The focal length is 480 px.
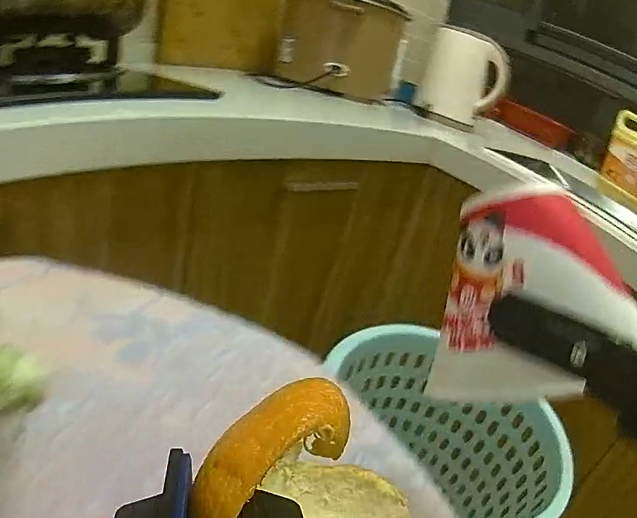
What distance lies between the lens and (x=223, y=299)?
2.092 feet

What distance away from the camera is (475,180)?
0.755 m

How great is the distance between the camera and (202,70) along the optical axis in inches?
36.67

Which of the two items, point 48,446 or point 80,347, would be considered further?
point 80,347

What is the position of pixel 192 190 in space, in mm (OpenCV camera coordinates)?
(-137, -79, 516)

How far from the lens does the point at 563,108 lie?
3.827 ft

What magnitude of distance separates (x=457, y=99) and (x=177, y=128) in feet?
2.602

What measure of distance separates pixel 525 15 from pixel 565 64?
0.186 meters

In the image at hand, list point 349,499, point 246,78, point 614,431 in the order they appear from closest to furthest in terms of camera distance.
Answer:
1. point 349,499
2. point 614,431
3. point 246,78

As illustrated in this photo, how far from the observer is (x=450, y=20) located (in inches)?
52.68

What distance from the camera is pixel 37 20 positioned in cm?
49.0

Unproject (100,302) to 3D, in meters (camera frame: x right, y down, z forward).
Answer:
(-0.155, 0.028, 0.316)

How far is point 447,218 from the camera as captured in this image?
81.5 cm

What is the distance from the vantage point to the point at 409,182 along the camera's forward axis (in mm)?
819

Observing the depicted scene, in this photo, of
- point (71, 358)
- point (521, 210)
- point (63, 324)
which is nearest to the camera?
point (521, 210)

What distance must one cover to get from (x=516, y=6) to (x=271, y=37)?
750 millimetres

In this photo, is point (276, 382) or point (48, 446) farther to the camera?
point (276, 382)

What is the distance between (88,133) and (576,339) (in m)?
0.403

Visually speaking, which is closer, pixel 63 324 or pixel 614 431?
pixel 63 324

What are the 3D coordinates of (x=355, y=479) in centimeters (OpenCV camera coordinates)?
(1.3, 6.3, 12.9)

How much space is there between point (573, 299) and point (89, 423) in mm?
238

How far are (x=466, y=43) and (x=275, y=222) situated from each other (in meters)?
0.712

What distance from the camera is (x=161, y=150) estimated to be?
0.452m
